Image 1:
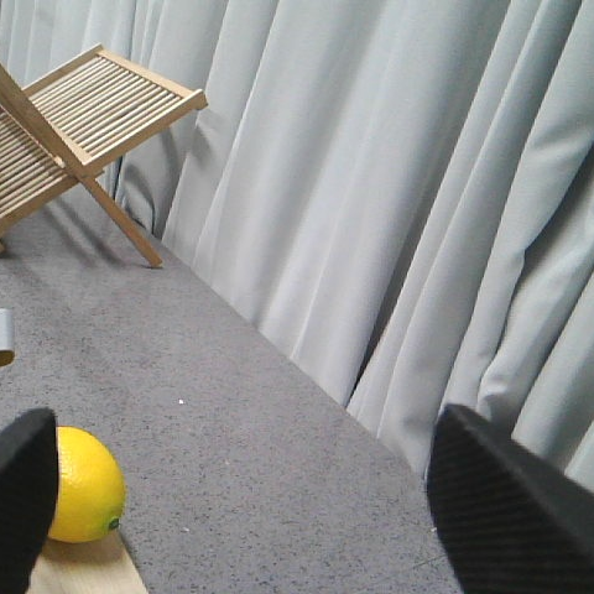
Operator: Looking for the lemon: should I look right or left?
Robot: left
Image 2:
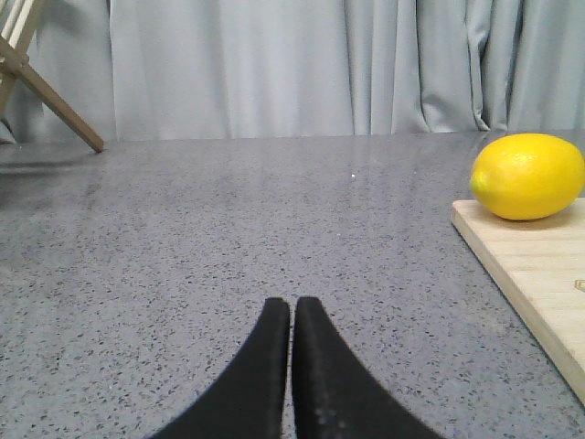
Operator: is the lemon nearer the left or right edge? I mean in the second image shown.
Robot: right
